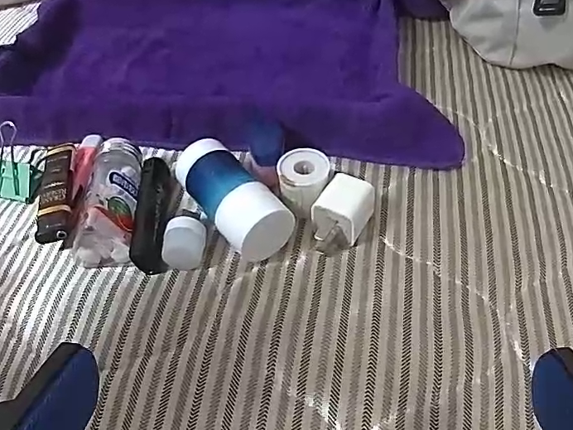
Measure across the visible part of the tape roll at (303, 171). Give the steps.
Real size ≈ 3.0 cm
Edge pixels: (277, 166), (322, 191)
Size in pixels = √((322 - 277)² + (191 - 166)²) = 51 px
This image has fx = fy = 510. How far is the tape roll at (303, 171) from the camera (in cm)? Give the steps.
Depth = focal length × real size / size in pixels = 510 × 3.0 / 51 = 30.0 cm
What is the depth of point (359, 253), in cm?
28.4
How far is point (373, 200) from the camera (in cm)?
29.0
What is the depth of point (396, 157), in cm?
32.4
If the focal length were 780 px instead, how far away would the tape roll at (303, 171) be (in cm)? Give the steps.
Depth = focal length × real size / size in pixels = 780 × 3.0 / 51 = 45.9 cm
